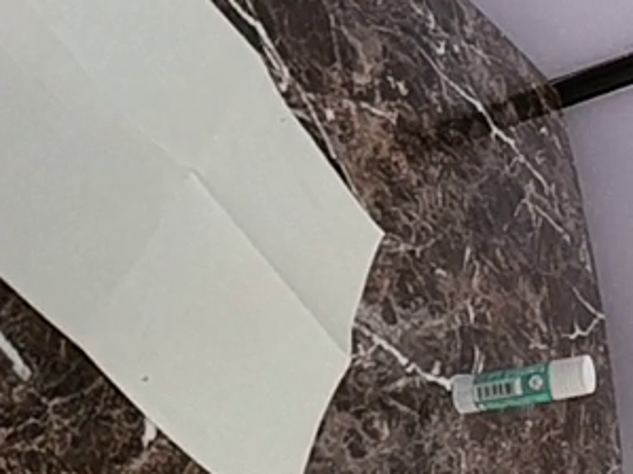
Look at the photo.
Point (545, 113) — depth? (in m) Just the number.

0.810

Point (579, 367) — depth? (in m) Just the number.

0.407

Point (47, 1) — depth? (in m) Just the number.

0.259

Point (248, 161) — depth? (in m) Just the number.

0.334

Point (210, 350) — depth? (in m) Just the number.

0.286

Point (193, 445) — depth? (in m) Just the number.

0.271

